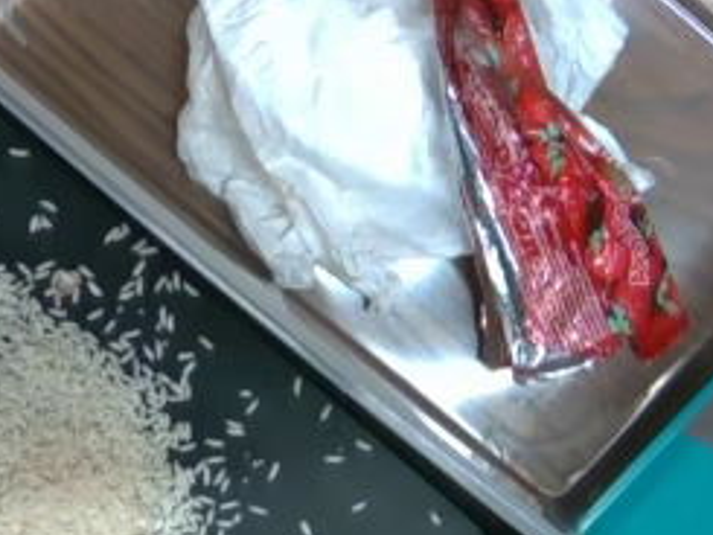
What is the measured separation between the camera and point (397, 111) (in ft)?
1.028

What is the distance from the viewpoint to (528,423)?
35.2 cm

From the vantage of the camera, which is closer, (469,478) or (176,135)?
(469,478)

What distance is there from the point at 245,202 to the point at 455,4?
89 millimetres

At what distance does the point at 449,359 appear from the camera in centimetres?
34.7

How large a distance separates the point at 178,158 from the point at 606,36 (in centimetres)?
14.7

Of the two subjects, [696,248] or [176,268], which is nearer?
[176,268]

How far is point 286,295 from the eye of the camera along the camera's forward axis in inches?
13.24

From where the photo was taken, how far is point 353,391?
301 millimetres

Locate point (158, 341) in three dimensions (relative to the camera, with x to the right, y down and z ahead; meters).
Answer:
(-0.071, 0.026, 0.332)

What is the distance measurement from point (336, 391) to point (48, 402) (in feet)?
0.340

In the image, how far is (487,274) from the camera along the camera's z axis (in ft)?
1.038

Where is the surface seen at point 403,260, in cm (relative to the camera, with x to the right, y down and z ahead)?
(1.4, -0.2, 33.1)

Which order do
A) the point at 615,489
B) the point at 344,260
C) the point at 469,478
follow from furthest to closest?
the point at 615,489 > the point at 344,260 > the point at 469,478

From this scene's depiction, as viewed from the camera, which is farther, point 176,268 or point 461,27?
point 176,268

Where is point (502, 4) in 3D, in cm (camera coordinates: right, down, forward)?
(4.1, -7.9, 30.7)

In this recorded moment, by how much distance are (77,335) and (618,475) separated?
0.653 feet

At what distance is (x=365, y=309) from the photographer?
13.35 inches

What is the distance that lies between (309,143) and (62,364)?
11.7cm

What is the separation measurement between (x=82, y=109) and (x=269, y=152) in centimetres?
7.3

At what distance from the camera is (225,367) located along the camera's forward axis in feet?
1.099

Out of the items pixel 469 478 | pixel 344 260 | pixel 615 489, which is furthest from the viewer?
pixel 615 489

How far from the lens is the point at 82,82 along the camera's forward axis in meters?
0.331
